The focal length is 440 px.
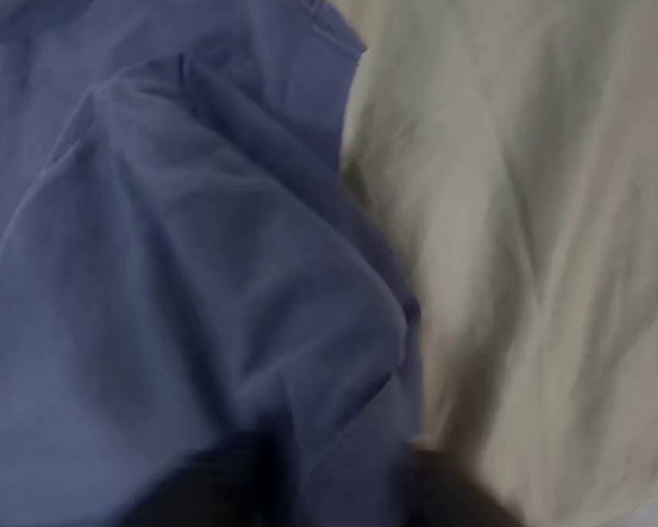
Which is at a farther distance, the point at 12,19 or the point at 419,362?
the point at 12,19

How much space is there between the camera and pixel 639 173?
109 mm

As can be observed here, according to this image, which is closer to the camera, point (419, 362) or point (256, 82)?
point (419, 362)

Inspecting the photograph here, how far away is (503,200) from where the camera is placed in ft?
0.398

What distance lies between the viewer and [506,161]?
0.122m

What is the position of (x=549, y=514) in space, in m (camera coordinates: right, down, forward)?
(0.066, 0.075, 0.109)

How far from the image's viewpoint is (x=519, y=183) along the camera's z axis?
12.0 cm

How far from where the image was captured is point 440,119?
0.130 metres

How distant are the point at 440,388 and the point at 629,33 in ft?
0.428

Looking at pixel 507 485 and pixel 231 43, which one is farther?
pixel 231 43

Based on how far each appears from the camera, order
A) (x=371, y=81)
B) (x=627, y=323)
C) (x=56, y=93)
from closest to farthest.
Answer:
(x=627, y=323)
(x=371, y=81)
(x=56, y=93)

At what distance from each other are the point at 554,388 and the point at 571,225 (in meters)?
0.046

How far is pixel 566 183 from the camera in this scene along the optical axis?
116mm

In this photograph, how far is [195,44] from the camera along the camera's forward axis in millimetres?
151

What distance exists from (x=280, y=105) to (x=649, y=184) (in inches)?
4.68

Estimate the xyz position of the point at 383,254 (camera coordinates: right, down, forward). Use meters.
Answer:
(0.016, -0.002, 0.126)

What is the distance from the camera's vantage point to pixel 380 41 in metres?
0.140

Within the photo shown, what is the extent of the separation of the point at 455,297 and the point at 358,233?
3.3 cm

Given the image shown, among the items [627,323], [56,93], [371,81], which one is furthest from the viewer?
[56,93]

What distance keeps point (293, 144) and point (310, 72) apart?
0.030m

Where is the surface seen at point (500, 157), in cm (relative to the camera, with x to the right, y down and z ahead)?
(5.1, -3.1, 12.3)

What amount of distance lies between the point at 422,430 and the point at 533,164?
8.4 cm

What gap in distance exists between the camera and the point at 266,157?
0.134 meters
